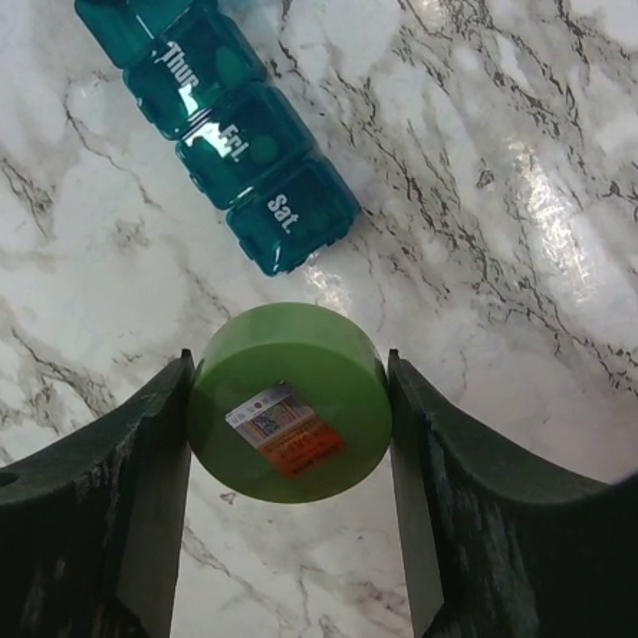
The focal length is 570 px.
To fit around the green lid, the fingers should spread 4 centimetres.
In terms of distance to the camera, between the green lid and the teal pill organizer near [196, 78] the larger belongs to the teal pill organizer.
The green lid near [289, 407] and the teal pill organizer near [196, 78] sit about 12 centimetres from each other.
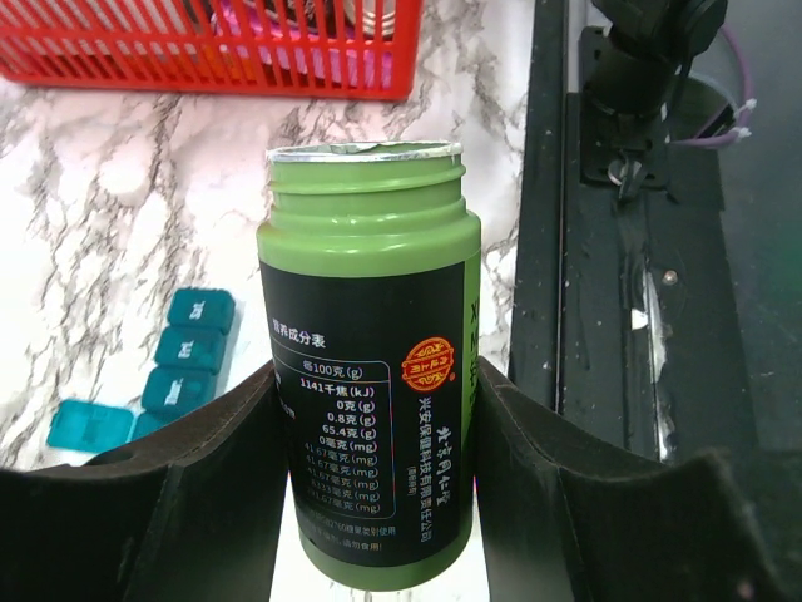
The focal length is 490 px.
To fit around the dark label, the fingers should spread 4 centimetres.
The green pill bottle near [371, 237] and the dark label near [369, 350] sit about 2 centimetres from each other.
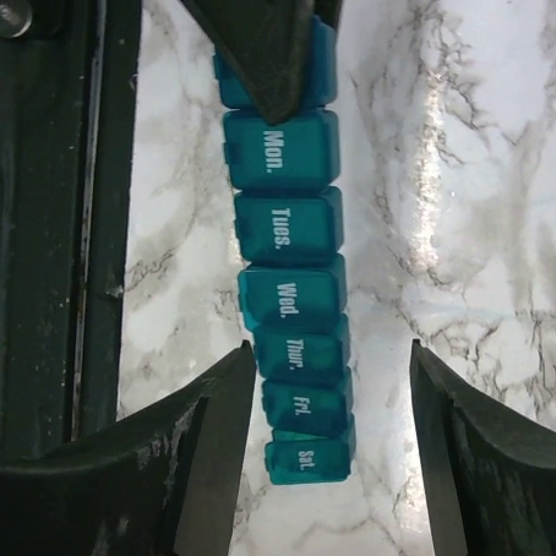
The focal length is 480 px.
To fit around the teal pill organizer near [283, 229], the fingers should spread 3 centimetres.
